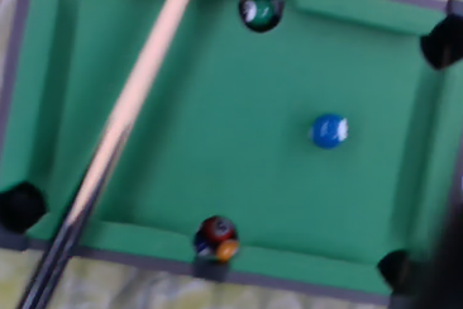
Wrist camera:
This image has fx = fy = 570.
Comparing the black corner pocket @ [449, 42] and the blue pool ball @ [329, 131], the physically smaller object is the blue pool ball.
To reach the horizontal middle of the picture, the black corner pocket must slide left.
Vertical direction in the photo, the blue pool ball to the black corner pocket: up.
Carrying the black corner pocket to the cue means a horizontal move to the left in the frame.
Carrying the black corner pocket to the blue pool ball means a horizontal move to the left in the frame.
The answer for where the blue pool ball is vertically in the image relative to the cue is up.
